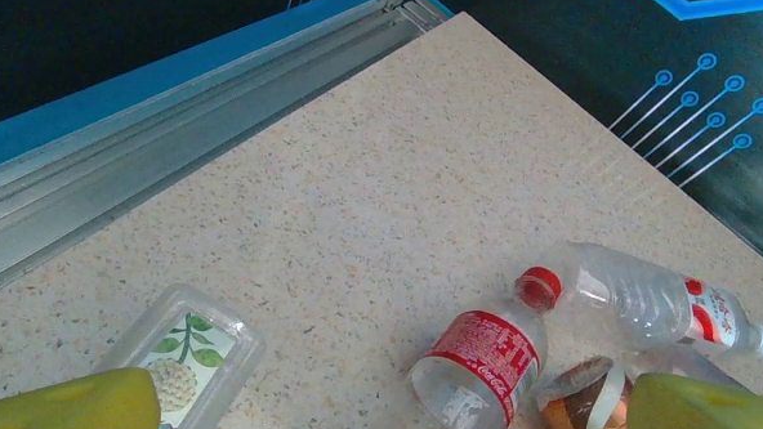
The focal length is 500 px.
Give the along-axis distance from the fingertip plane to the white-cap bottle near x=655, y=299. 24.1 cm in the pointing direction.
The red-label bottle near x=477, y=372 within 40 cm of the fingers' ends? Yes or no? Yes.
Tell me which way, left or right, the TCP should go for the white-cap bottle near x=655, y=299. For the white-cap bottle near x=655, y=299, it's right.
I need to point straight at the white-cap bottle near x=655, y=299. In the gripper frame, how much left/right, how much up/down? Shift 19.9 cm right and 15.5 cm down.
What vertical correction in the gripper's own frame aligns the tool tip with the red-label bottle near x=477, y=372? Go 12.7 cm down.
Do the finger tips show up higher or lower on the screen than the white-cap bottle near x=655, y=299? The finger tips are lower in the picture.
